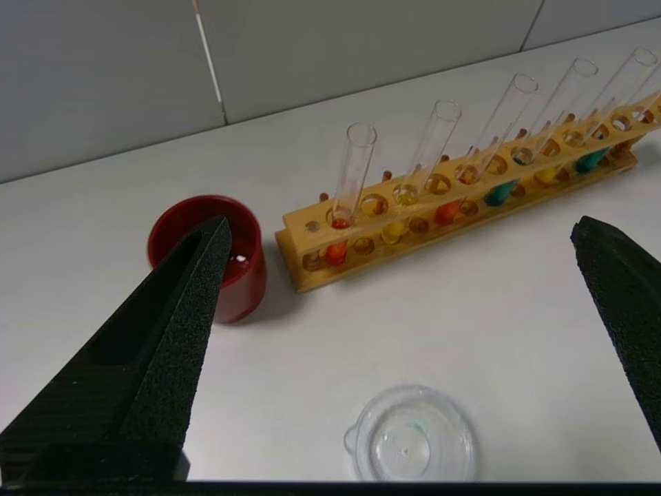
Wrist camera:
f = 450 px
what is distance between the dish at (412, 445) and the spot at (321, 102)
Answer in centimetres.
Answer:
Roughly 38.0 cm.
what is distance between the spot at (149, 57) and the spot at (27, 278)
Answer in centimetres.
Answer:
Roughly 22.9 cm.
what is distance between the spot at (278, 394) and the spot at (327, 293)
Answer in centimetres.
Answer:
Roughly 9.8 cm.
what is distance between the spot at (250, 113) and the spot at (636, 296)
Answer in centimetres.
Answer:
Roughly 47.3 cm.
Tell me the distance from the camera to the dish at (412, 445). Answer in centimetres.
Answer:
Looks like 35.6 cm.
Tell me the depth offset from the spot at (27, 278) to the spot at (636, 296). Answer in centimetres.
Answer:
Depth difference is -33.5 cm.
